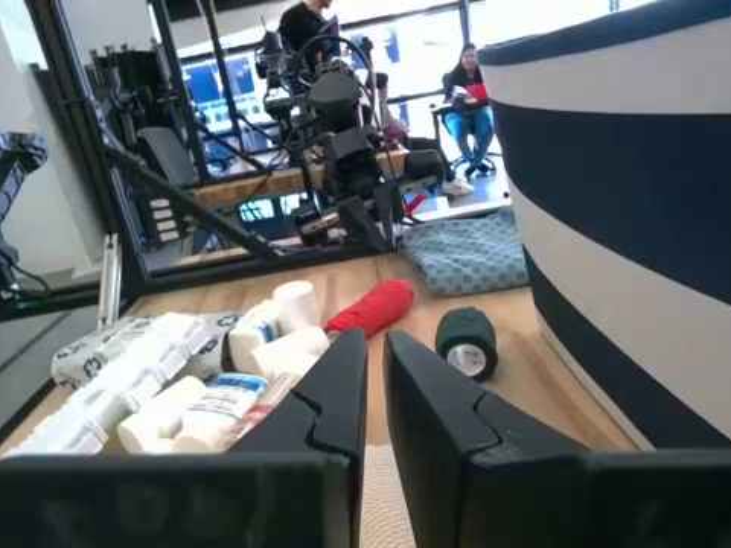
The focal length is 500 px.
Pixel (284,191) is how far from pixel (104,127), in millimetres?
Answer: ~1191mm
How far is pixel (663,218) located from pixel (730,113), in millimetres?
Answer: They're about 54mm apart.
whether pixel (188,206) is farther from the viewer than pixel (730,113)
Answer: yes
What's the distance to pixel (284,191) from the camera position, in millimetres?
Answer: Close to 1877mm.
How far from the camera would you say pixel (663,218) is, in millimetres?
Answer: I'd estimate 185mm.
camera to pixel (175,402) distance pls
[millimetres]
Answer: Around 405mm.
